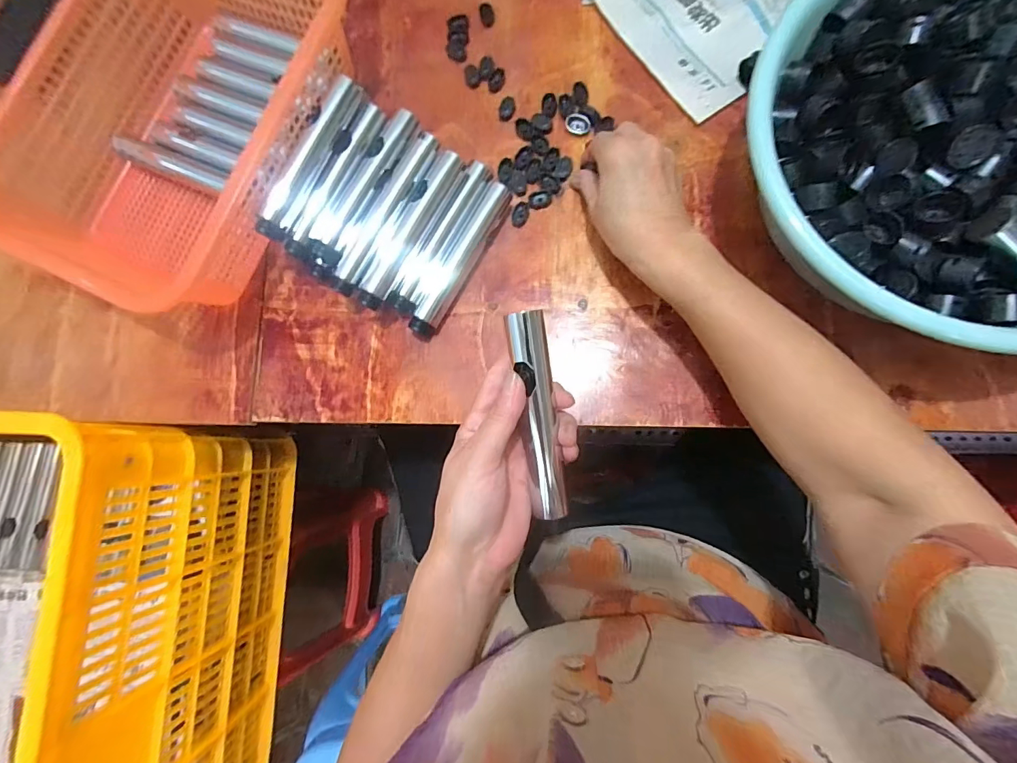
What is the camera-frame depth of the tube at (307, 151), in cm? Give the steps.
Edge pixels: (354, 81), (265, 235)
Actual span across the view ~ 15.3 cm
Apparent span = sqrt((354 - 265)**2 + (235 - 81)**2) = 178 px
Focal length ~ 430 px
Depth = focal length * actual span / apparent span = 430 * 15.3 / 178 = 37.0 cm
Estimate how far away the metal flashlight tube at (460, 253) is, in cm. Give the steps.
Edge pixels: (500, 182), (414, 332)
Actual span across the view ~ 15.4 cm
Apparent span = sqrt((500 - 414)**2 + (332 - 182)**2) = 173 px
Depth = focal length * actual span / apparent span = 430 * 15.4 / 173 = 38.3 cm
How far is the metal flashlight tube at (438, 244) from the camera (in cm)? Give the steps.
Edge pixels: (485, 165), (391, 306)
Actual span across the view ~ 15.5 cm
Apparent span = sqrt((485 - 391)**2 + (306 - 165)**2) = 169 px
Depth = focal length * actual span / apparent span = 430 * 15.5 / 169 = 39.4 cm
